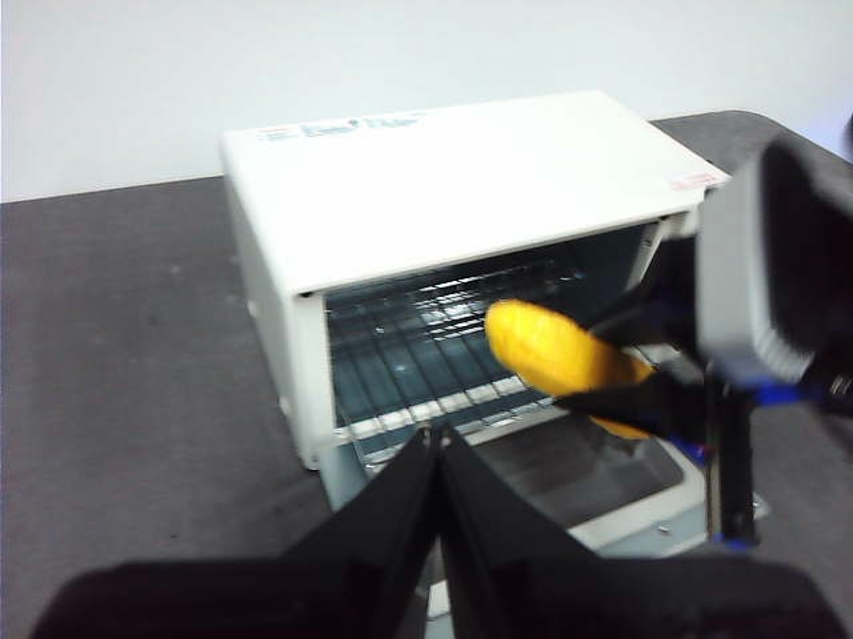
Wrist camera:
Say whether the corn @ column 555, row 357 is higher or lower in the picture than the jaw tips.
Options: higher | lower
higher
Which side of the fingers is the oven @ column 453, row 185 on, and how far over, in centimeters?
right by 1.1 cm
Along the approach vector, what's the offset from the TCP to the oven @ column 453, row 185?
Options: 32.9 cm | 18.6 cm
32.9 cm
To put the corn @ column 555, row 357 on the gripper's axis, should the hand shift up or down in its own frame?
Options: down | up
down
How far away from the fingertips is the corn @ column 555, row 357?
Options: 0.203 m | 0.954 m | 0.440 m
0.203 m
